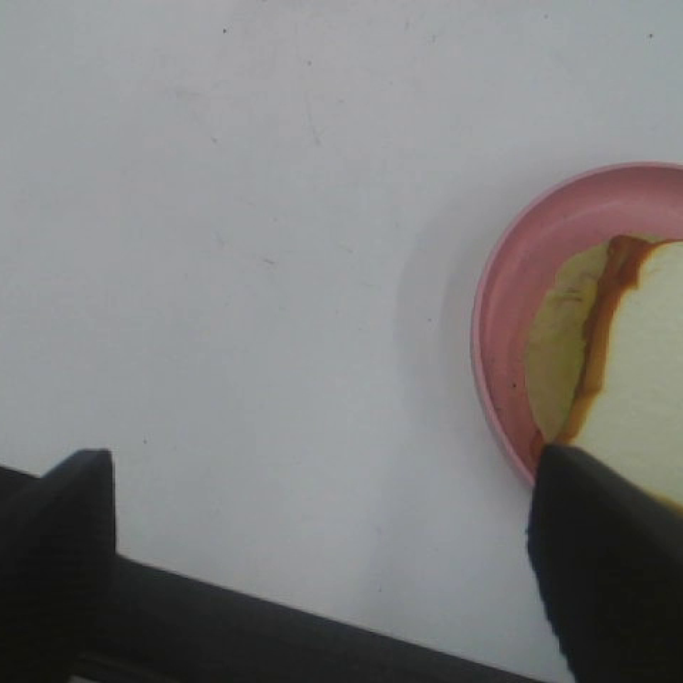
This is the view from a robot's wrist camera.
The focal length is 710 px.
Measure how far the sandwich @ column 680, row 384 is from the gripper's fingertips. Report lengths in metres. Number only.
0.260

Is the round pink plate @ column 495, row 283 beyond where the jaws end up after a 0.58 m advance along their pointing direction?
Nope

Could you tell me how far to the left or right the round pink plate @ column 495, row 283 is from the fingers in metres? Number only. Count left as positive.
-0.095

